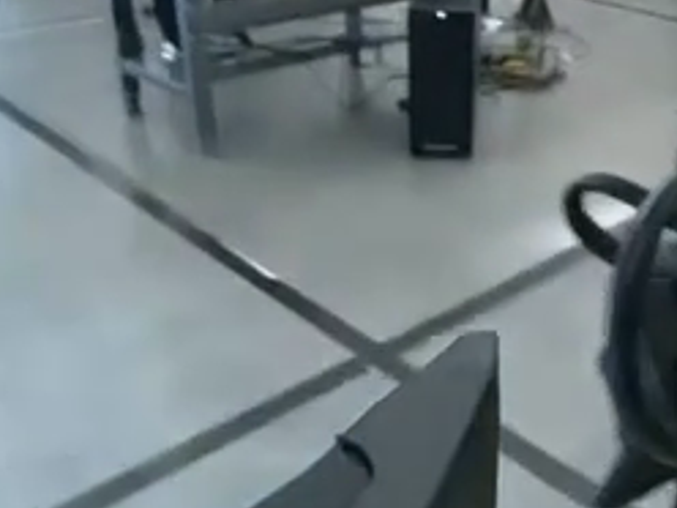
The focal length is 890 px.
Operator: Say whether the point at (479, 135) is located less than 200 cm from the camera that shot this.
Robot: No.
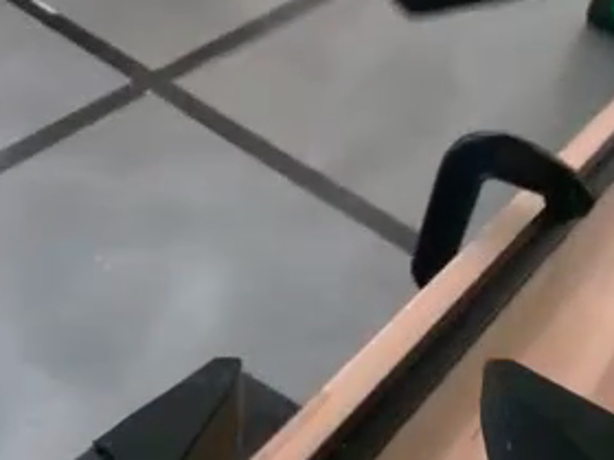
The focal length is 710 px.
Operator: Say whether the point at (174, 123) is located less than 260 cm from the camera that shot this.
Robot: Yes.
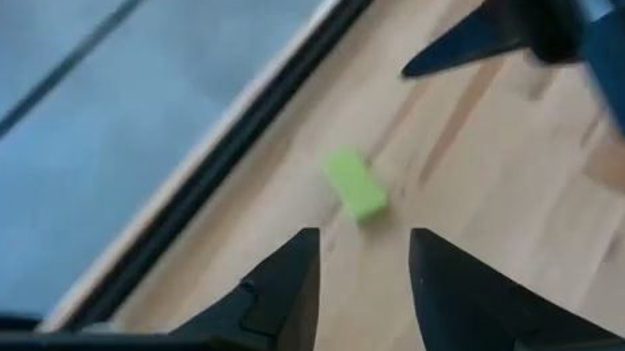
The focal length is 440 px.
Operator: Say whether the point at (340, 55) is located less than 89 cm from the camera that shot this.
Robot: Yes.
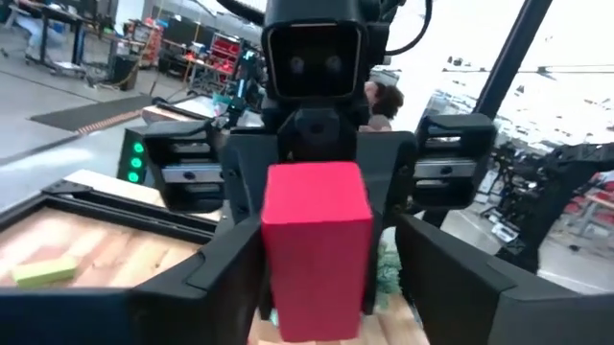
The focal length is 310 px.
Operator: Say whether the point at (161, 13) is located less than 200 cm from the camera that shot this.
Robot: No.
